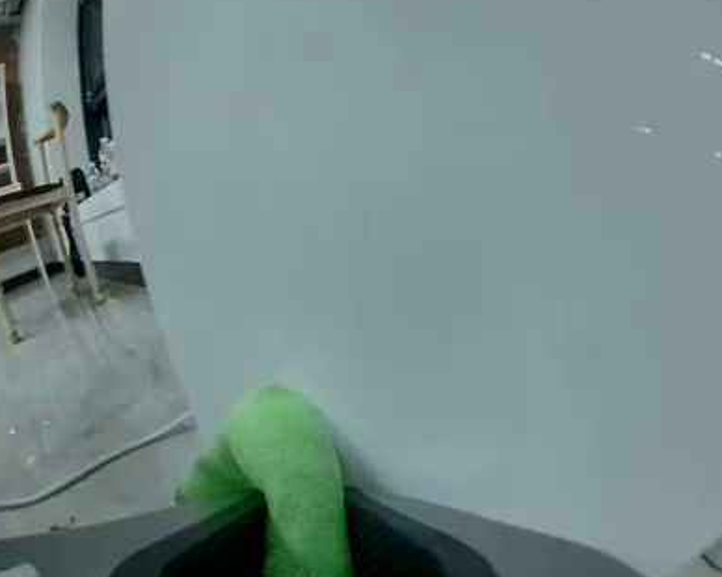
Compute the depth of point (294, 468) in camera coordinates. Give it in centimetres. A rough figure will do. Reply in plain English.
The depth is 8 cm.
How much is the distance from point (123, 475) to point (293, 536)? Give it in centimetres. A rough figure will do. Reply in plain English.
27 cm or so.
distance from camera to point (443, 512)? Give it in centimetres. A rough figure will do. Reply in plain English.
That's 7 cm.
How far from the camera would you say point (293, 536) is? Give it in centimetres. A rough figure will do. Reply in plain English.
That's 7 cm.
